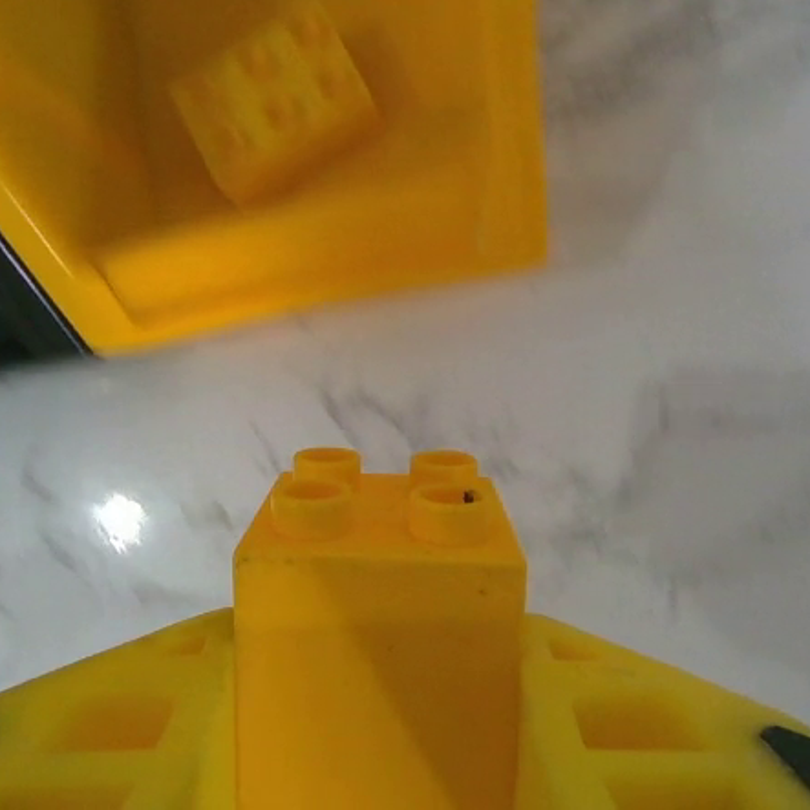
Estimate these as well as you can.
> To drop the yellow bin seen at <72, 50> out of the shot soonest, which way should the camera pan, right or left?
right
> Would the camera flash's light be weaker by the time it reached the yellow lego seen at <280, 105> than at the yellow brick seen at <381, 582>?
yes
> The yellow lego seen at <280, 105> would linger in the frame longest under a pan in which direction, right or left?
left
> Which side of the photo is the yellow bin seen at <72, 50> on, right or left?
left
